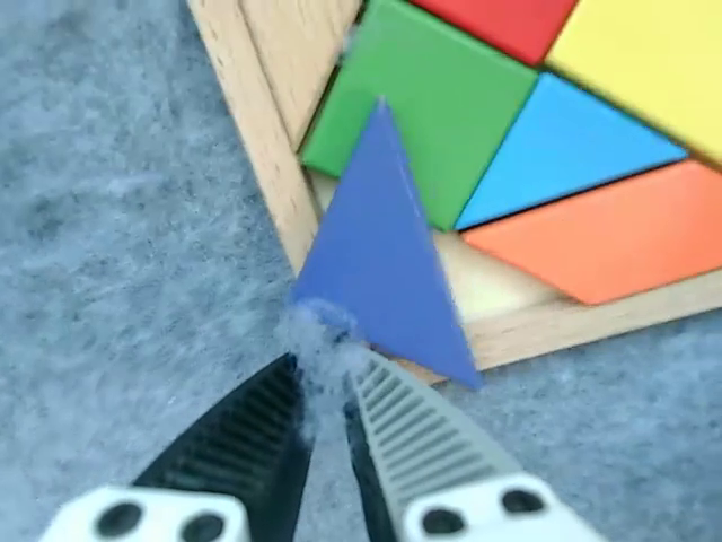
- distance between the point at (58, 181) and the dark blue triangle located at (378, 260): 8 cm.
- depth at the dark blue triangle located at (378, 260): 10 cm.
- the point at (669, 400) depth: 13 cm.
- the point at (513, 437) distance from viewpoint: 14 cm.
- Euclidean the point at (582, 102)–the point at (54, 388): 14 cm.
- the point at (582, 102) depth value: 10 cm.
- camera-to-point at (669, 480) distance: 14 cm.
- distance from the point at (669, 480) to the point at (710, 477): 1 cm.
